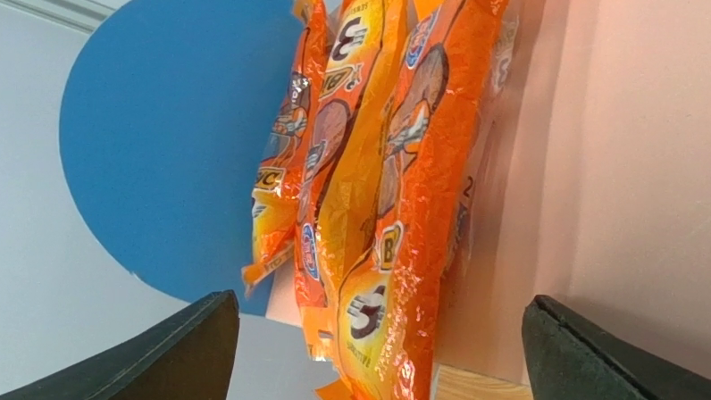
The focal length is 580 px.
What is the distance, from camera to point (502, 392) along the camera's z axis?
28.15 inches

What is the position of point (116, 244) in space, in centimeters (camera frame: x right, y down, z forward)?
(-12.8, 2.4, 31.3)

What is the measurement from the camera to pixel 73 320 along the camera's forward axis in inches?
27.26

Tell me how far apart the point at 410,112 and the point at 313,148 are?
0.08 meters

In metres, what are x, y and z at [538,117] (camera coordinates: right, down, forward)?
(0.052, -0.023, 0.162)

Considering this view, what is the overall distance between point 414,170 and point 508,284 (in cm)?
4.2

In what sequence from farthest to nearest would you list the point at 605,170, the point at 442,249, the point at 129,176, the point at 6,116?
the point at 6,116
the point at 129,176
the point at 442,249
the point at 605,170

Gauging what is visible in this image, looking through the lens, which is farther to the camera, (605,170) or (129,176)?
(129,176)

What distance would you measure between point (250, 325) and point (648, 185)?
713mm

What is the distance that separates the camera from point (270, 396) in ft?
2.59

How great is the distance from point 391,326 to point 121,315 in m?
0.64

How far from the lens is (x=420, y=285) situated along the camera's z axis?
159mm

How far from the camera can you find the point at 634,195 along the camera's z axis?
0.13m

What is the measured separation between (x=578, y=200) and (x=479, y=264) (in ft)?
0.14

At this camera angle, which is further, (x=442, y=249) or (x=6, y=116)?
(x=6, y=116)

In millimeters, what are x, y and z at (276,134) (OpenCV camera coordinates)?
(-46, -38, 341)

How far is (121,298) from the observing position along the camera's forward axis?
2.348 feet

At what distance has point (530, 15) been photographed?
6.93 inches

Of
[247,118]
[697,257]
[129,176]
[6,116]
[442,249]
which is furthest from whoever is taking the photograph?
[6,116]

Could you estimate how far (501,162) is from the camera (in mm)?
173

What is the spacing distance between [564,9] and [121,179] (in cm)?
24.5

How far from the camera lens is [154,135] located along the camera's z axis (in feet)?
1.07
